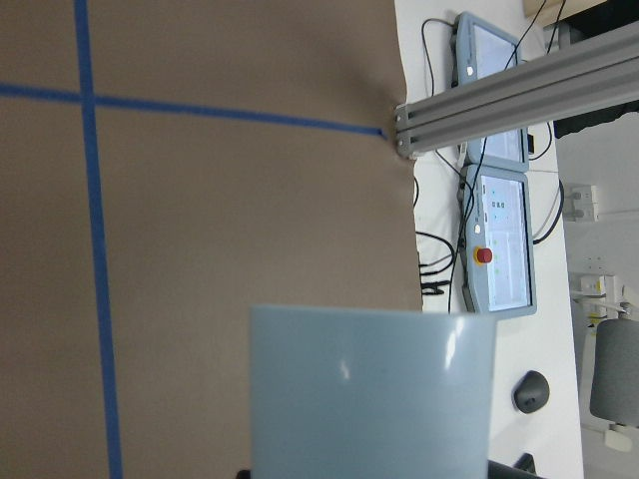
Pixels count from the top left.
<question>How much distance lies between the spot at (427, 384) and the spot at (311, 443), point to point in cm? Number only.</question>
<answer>3.2</answer>
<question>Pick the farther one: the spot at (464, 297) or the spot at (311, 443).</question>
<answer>spot at (464, 297)</answer>
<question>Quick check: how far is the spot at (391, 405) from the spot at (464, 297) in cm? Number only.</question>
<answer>78.7</answer>
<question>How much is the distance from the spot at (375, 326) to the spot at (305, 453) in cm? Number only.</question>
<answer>3.7</answer>
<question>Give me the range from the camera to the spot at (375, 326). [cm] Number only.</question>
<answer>10.9</answer>
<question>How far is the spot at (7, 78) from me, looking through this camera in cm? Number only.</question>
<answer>34.2</answer>
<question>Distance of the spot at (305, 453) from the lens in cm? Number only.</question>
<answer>11.4</answer>
